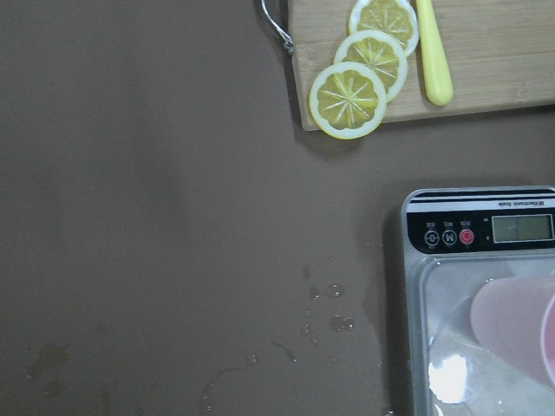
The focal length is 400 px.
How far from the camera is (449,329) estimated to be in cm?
29.4

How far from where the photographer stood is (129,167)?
1.001ft

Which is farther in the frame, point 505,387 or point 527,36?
point 527,36

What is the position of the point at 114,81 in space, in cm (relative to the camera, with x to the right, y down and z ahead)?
(-12.4, -9.8, 30.6)

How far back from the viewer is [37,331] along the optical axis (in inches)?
11.49

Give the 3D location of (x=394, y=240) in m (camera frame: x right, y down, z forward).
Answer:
(0.095, 0.025, 0.330)

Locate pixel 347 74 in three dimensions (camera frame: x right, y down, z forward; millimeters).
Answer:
(52, -103, 304)

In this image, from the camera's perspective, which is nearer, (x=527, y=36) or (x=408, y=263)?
(x=408, y=263)

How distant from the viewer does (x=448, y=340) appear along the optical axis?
0.964 ft

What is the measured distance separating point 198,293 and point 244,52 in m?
0.192

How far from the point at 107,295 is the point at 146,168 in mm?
99

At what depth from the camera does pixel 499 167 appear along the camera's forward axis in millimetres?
347

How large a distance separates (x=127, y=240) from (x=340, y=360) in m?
0.190

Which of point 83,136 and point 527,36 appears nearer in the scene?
point 83,136

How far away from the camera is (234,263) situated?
0.313 meters

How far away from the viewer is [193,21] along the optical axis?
1.037ft

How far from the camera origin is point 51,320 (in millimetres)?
294

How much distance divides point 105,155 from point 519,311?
29.8 centimetres

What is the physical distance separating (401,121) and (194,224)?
18.9 cm

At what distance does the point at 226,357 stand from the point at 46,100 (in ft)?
0.773

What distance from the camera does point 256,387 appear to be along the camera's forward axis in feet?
1.021
